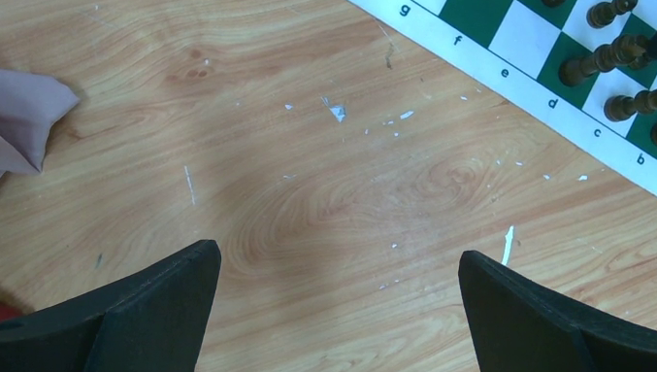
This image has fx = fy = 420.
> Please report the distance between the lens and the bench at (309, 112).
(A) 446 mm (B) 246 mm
B
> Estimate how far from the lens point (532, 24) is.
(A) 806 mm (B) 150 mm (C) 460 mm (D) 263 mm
D
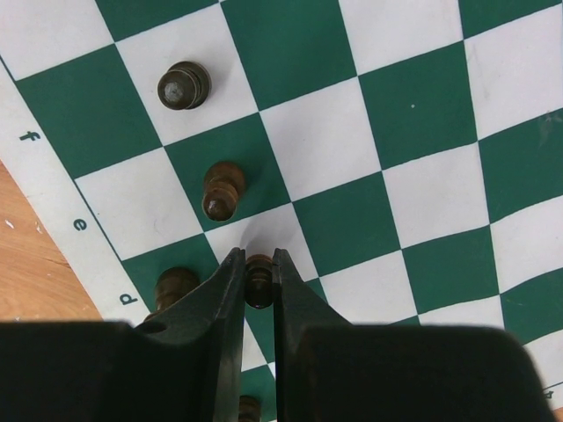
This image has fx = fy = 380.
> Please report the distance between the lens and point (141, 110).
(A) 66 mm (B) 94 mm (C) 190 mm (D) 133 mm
D
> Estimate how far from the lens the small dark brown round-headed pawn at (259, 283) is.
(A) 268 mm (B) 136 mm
B
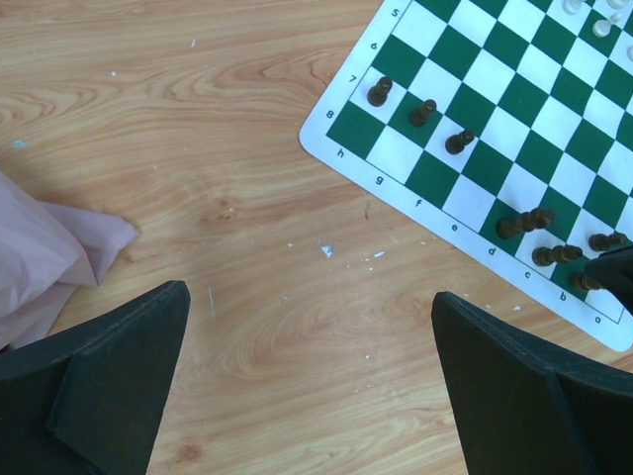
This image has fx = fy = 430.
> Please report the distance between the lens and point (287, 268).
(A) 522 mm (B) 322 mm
B
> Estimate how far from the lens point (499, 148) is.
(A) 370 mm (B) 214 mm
A
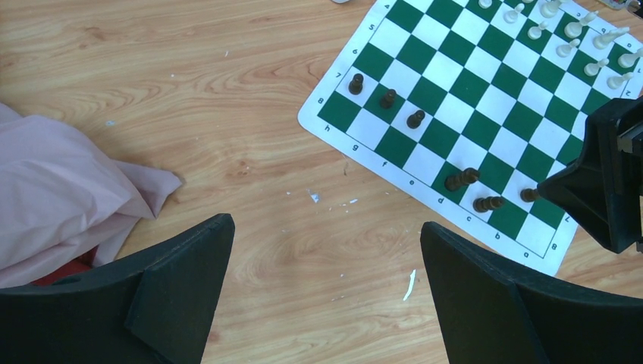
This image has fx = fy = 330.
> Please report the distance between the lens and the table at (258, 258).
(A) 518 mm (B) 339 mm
B
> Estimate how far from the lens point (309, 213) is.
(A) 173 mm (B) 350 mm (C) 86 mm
B
